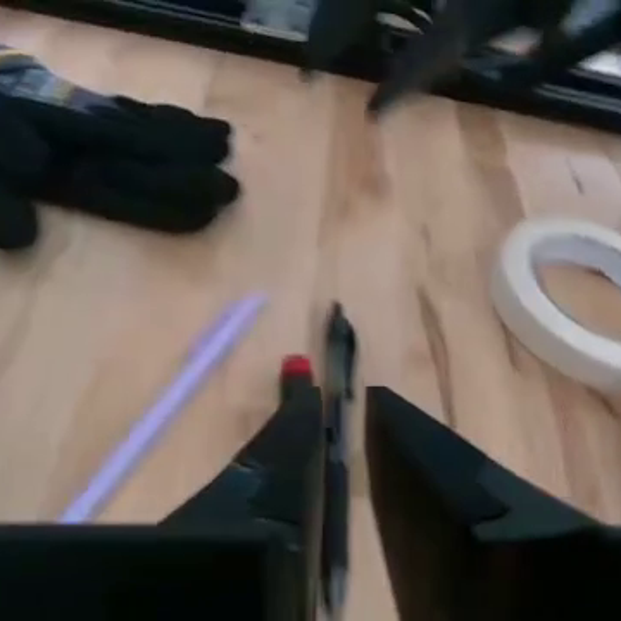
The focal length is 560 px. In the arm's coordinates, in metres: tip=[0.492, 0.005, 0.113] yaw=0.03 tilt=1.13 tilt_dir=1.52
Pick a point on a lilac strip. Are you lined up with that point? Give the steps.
Lilac strip: at (235, 321)
Spot straight below the gripper: (276, 600)
Offset right in the picture: about -0.024 m
Offset up in the picture: about 0.119 m
Picture right, in the arm's axes = (cos(yaw), sin(yaw)) = (cos(0.03), sin(0.03)) = (1.000, 0.030)
Picture up, in the arm's axes = (-sin(yaw), cos(yaw)) = (-0.030, 1.000)
Move = offset right * picture right + offset up * picture up = -0.024 * (1.000, 0.030) + 0.119 * (-0.030, 1.000) = (-0.028, 0.118) m
New position = tip + move = (0.492, 0.005) + (-0.028, 0.118) = (0.464, 0.123) m
Length of the move = sqrt((-0.028)^2 + 0.118^2) = 0.121 m
Lined up (within 0.02 m)? 0.121 >= 0.02, so no
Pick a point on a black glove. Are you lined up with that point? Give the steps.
Black glove: at (116, 157)
Spot straight below the gripper: (276, 600)
Offset right in the picture: about -0.096 m
Offset up in the picture: about 0.199 m
Picture right, in the arm's axes = (cos(yaw), sin(yaw)) = (cos(0.03), sin(0.03)) = (1.000, 0.030)
Picture up, in the arm's axes = (-sin(yaw), cos(yaw)) = (-0.030, 1.000)
Move = offset right * picture right + offset up * picture up = -0.096 * (1.000, 0.030) + 0.199 * (-0.030, 1.000) = (-0.102, 0.196) m
New position = tip + move = (0.492, 0.005) + (-0.102, 0.196) = (0.390, 0.201) m
Length of the move = sqrt((-0.102)^2 + 0.196^2) = 0.221 m
Lined up (within 0.02 m)? 0.221 >= 0.02, so no
